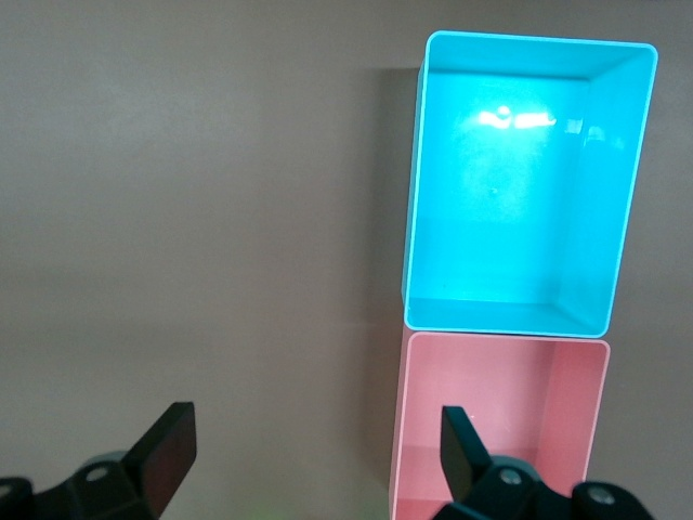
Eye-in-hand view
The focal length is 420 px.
1. Depth reading at the spot at <422, 478>? [mm]
roughly 632 millimeters
2. What's the camera's distance to the spot at <632, 400>? [mm]
roughly 611 millimeters
3. Distance between the spot at <168, 138> and the spot at <364, 219> please
[mm]
roughly 273 millimeters
4. How much distance separates the camera from the spot at <168, 138>? [mm]
roughly 535 millimeters
